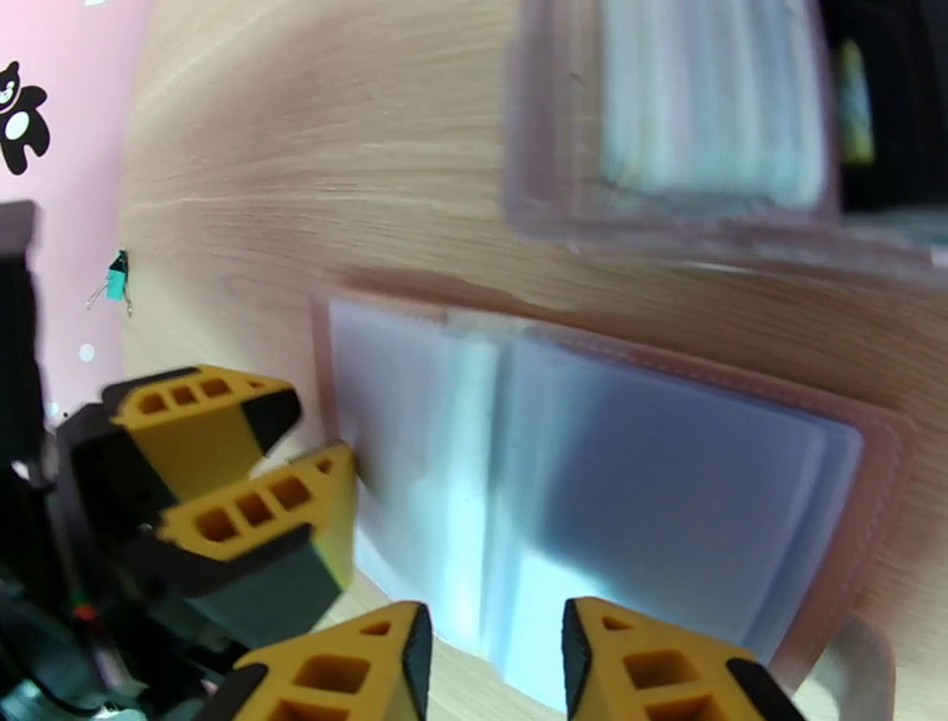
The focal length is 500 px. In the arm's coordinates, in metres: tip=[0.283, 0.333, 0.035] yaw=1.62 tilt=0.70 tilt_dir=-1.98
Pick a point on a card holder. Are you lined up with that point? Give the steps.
Card holder: pixel (544, 461)
Where the gripper would land if it went straight down: (563, 566)
Error right in the image ≈ -0.006 m
Error up in the image ≈ 0.026 m
Image right, in the arm's axes = (cos(yaw), sin(yaw)) = (cos(1.62), sin(1.62)) = (-0.049, 0.999)
Image up, in the arm's axes = (-sin(yaw), cos(yaw)) = (-0.999, -0.049)
Move = error right × image right + error up × image up = -0.006 × (-0.049, 0.999) + 0.026 × (-0.999, -0.049) = (-0.026, -0.007) m
Target = tip + move = (0.283, 0.333) + (-0.026, -0.007) = (0.257, 0.326) m
Length of the move = √((-0.026)² + (-0.007)²) = 0.027 m
Lined up (within 0.02 m)? 0.027 ≥ 0.02, so no
